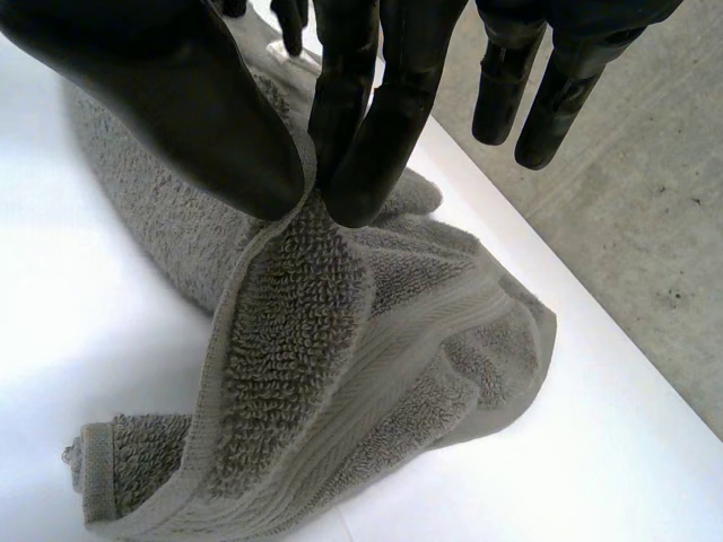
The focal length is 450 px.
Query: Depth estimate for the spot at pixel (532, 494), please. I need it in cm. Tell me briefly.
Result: From the lens, the spot at pixel (532, 494) is about 32.0 centimeters away.
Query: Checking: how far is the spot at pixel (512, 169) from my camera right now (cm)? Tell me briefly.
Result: From the viewpoint of this photo, the spot at pixel (512, 169) is 69.6 centimeters away.
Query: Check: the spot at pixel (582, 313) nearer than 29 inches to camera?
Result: yes
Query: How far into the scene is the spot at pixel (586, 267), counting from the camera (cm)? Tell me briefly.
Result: From the lens, the spot at pixel (586, 267) is about 62.3 centimeters away.
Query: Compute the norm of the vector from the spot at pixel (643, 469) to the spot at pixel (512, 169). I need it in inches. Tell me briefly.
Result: From the spot at pixel (643, 469) to the spot at pixel (512, 169) it is 17.6 inches.
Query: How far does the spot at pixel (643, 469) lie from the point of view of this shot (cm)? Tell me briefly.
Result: The distance from the camera to the spot at pixel (643, 469) is 40.6 centimeters.
